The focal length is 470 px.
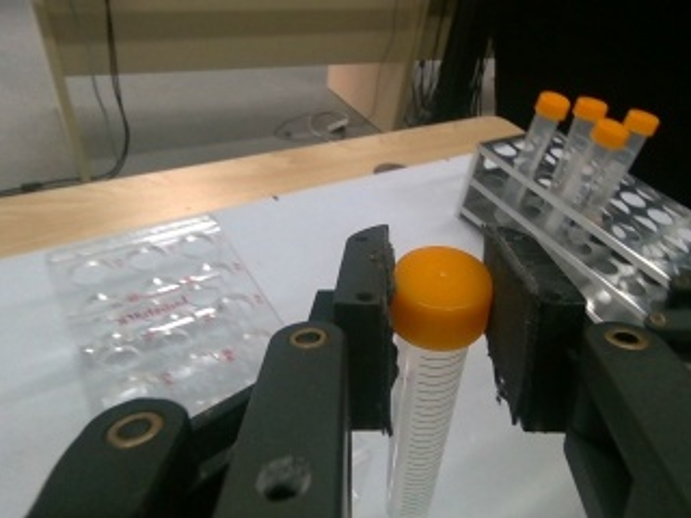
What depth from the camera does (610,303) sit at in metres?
0.309

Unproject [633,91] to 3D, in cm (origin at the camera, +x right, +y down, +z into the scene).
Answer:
(69.2, -40.3, 105.9)

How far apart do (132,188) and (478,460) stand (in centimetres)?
35.5

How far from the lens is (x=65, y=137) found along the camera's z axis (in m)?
1.732

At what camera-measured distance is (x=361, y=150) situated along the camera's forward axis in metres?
0.532

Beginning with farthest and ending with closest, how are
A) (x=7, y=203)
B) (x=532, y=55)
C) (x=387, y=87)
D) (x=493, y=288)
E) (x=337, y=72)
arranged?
(x=337, y=72) → (x=387, y=87) → (x=532, y=55) → (x=7, y=203) → (x=493, y=288)

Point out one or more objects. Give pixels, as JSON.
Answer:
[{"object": "orange cap", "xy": [441, 296]}]

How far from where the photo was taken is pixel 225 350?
199mm

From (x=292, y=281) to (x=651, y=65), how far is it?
1.100 metres

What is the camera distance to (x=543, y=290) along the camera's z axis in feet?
0.246

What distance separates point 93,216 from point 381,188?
0.241m

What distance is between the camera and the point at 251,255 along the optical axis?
0.347 m

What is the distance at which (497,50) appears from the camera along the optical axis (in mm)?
1442

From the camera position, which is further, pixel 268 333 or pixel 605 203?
pixel 605 203

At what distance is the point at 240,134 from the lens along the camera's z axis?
1891mm

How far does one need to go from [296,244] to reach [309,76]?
7.506 feet

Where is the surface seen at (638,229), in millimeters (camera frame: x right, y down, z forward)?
(200, -20, 301)

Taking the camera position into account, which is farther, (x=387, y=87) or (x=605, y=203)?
(x=387, y=87)
